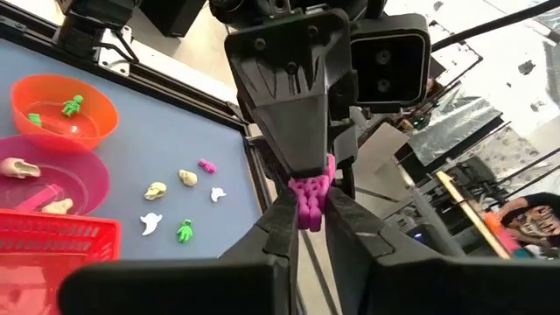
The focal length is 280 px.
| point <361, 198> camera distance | 307 cm |
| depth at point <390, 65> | 17 cm |
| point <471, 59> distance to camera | 339 cm |
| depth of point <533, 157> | 302 cm |
